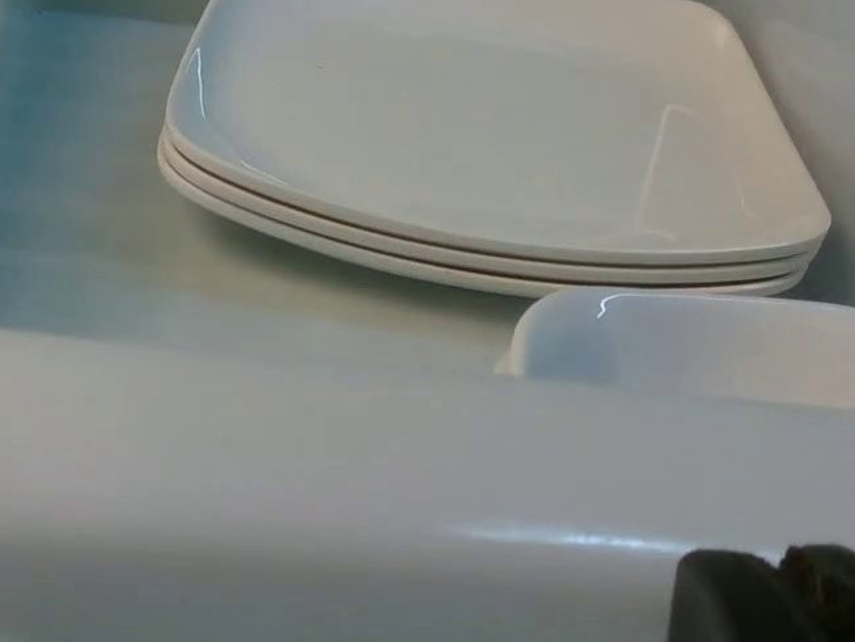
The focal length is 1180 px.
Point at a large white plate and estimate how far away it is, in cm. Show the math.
Position in the image: (534, 123)
Opposite edges: (180, 69), (797, 156)
Apparent size = sqrt((797 - 180)**2 + (156 - 69)**2) = 623 px
Real size ~ 23.9 cm
Depth = focal length * real size / apparent size = 1180 * 23.9 / 623 = 45.3 cm
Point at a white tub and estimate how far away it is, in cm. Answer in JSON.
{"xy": [237, 553], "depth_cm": 12.1}
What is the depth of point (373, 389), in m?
0.135
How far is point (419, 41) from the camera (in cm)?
52.9
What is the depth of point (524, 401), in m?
0.135
